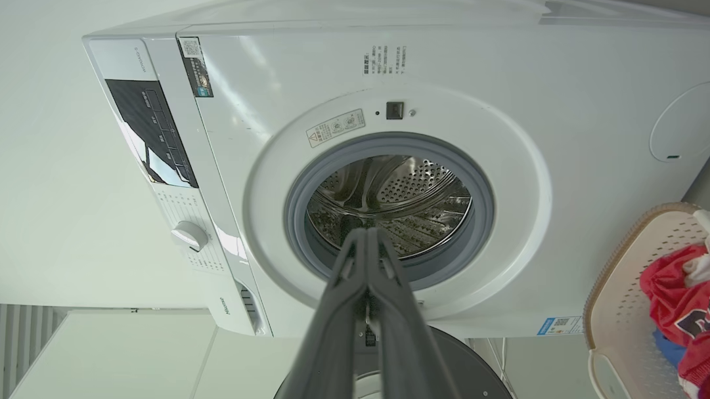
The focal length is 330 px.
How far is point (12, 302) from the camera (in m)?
1.587
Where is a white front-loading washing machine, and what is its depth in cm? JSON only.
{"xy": [480, 123], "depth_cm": 42.2}
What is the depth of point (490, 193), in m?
0.494
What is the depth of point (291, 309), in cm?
64.6
